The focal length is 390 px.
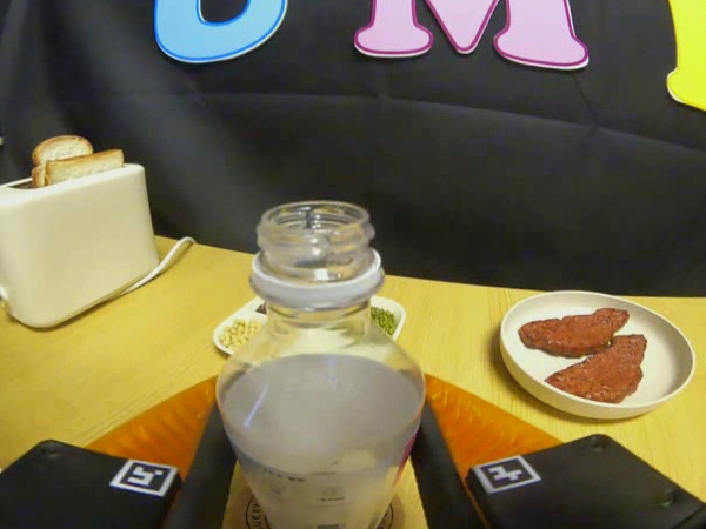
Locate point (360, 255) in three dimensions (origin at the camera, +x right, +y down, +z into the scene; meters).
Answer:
(0.002, -0.002, 0.092)

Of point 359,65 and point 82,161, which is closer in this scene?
point 82,161

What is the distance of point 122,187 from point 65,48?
1.962 feet

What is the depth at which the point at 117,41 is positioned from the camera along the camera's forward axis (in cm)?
51.4

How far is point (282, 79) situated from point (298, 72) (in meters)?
0.026

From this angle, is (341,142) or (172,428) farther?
(341,142)

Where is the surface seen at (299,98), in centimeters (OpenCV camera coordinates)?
(-7.5, -27.4, 50.3)

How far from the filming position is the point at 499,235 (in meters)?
0.522

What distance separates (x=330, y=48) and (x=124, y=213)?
37.8cm

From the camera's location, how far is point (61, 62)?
0.555 meters

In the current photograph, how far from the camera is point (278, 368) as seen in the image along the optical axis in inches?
3.90

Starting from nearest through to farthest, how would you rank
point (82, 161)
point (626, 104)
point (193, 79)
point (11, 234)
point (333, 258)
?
point (333, 258) < point (11, 234) < point (82, 161) < point (626, 104) < point (193, 79)

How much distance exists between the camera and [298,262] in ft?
0.284

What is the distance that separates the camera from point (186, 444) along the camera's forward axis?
9.2 centimetres

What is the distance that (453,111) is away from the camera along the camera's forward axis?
46.6 cm

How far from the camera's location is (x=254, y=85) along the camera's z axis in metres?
0.508

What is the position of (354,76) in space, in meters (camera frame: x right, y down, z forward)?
(0.006, -0.296, 0.474)

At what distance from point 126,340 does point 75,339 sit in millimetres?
60

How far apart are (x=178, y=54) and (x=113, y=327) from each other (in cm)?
51.3

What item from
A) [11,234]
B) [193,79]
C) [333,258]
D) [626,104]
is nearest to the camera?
[333,258]

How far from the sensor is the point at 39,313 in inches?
11.64

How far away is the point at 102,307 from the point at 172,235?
1.007ft

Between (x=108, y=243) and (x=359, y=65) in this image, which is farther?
(x=359, y=65)
